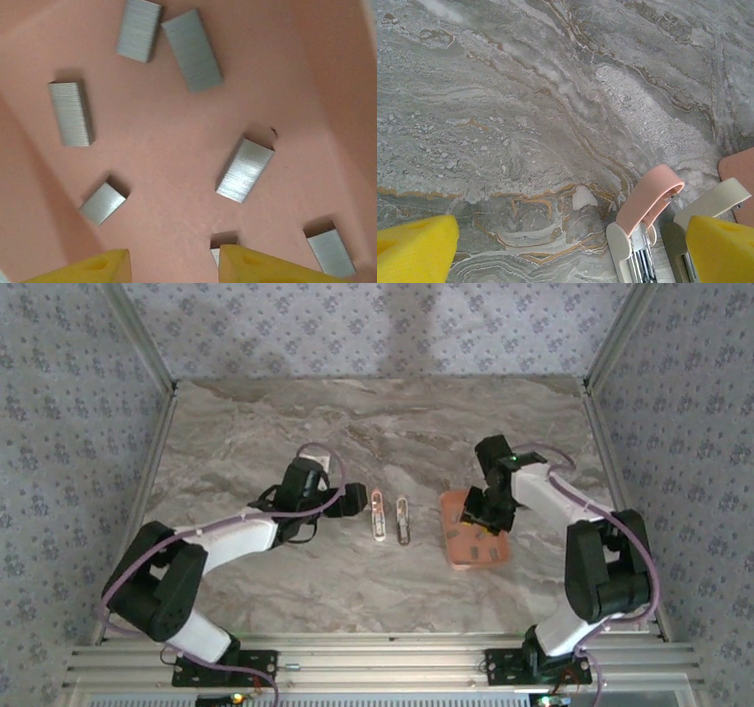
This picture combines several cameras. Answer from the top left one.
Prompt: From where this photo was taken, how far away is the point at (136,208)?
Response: 5.6 inches.

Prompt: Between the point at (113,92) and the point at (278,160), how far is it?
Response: 2.7 inches.

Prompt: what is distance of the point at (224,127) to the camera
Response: 4.7 inches.

